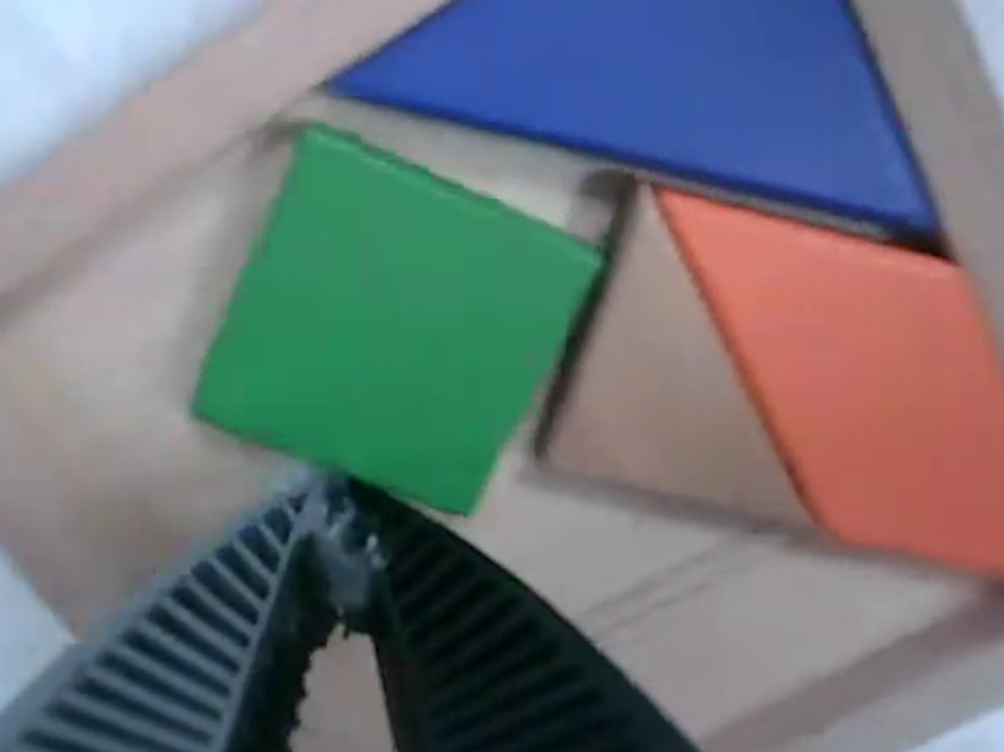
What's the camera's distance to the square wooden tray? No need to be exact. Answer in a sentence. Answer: In camera coordinates, the square wooden tray has a depth of 109 mm.
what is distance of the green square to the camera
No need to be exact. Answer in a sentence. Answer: In camera coordinates, the green square has a depth of 108 mm.
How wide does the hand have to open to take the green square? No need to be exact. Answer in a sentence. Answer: The estimated width of the green square is 36 mm.
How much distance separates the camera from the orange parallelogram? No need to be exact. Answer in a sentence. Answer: The estimated depth of the orange parallelogram from the camera is 110 mm.
